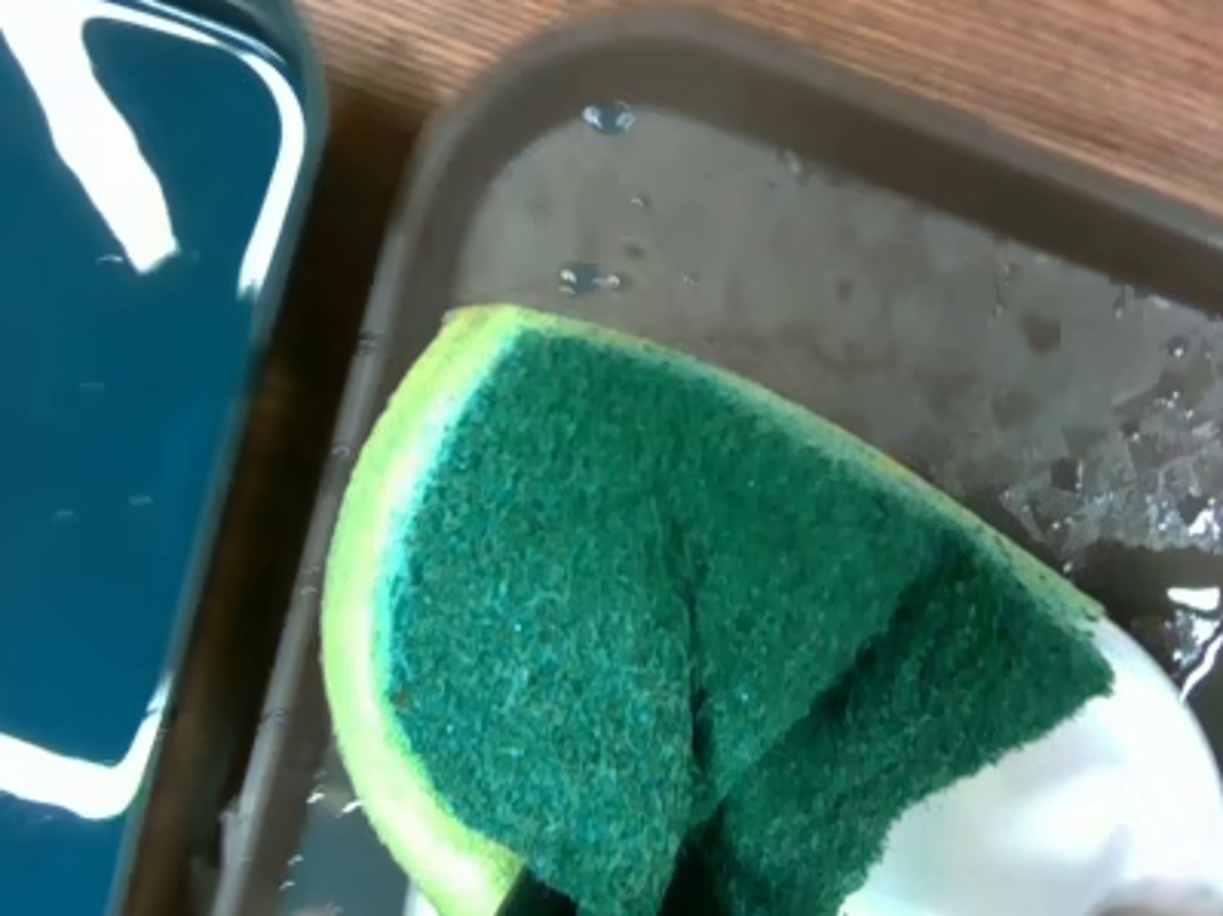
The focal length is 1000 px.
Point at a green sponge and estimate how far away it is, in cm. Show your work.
Pixel: (685, 629)
Edges: (532, 868), (826, 427)
Size in pixels = √((826 - 532)² + (868 - 427)²) = 530 px
True size ≈ 4.7 cm
Distance from the camera = focal length · true size / size in pixels = 1000 · 4.7 / 530 = 8.9 cm
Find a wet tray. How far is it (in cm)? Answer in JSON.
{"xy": [1215, 418], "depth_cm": 21.7}
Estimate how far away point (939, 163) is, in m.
0.191
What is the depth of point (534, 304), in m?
0.197
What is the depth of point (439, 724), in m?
0.082
